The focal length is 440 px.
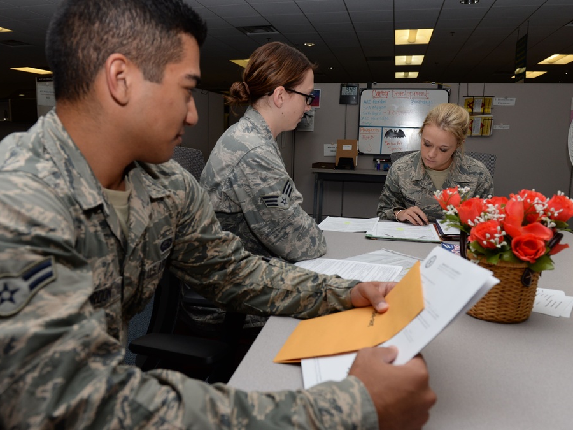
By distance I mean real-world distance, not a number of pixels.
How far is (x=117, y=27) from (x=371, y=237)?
1152 millimetres

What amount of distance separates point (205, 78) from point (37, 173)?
1076 centimetres

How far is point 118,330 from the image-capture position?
76 cm

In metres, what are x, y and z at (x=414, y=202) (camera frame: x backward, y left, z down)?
(-2.21, -0.64, -0.06)

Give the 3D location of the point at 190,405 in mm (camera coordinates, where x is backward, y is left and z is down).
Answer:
(-497, 108, 215)

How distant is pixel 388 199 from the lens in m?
2.26

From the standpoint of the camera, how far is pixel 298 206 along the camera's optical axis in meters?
1.39

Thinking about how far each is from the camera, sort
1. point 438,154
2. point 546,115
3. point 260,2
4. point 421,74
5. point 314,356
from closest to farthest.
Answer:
point 314,356
point 438,154
point 546,115
point 260,2
point 421,74

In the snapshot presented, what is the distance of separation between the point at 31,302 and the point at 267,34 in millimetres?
6788

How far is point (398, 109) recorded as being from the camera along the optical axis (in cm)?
434

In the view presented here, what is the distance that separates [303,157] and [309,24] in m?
2.53

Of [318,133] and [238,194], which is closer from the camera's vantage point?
[238,194]

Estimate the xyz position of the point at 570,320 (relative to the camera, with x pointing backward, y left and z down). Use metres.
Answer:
(-0.93, -0.59, 0.22)

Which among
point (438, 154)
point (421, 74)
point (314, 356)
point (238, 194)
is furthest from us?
point (421, 74)

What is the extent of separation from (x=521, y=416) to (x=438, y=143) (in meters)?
1.67

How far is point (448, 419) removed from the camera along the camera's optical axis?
59 centimetres

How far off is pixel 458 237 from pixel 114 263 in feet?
4.16

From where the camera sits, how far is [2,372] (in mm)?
426

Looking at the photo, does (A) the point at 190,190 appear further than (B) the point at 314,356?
Yes

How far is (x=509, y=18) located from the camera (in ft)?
18.4

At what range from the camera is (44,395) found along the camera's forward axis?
0.43 meters

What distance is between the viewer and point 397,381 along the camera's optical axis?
1.76 feet

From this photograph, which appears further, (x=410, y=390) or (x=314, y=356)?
(x=314, y=356)
